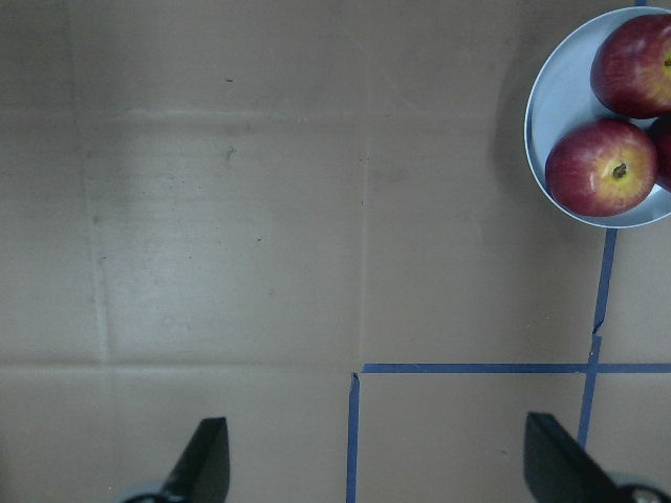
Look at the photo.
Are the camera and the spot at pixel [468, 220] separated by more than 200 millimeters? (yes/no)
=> Yes.
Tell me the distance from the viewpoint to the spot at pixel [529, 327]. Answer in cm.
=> 47.6
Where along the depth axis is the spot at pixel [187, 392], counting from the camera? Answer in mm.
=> 481
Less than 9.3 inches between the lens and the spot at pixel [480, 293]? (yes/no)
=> No.
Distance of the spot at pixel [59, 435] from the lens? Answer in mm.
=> 487
